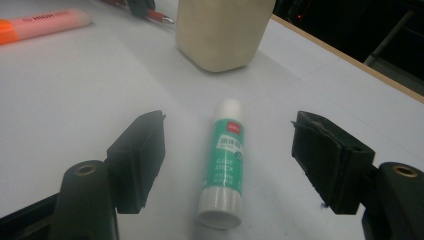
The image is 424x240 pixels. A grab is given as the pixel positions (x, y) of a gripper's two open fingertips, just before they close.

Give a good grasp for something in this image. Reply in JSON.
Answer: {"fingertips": [[191, 151], [251, 164]]}

